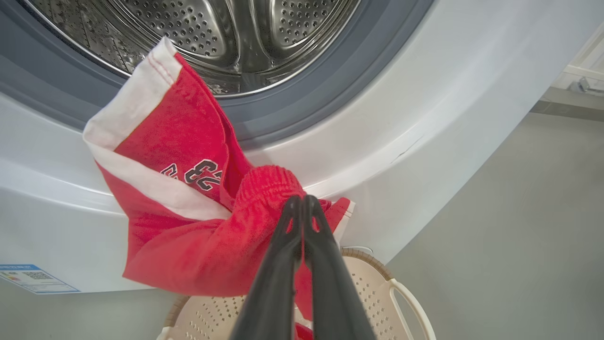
The z-distance from the camera to point (473,13) is 14.5 cm.
The vector from point (212,182) to point (322,154) has a length of 10.2 cm.
Point (523,313) appears at a camera distance of 43.0 cm.
Point (540,270) and point (473,13) are 66.0 cm apart.
Measured from the camera, point (540,270) is 50.2 cm away.
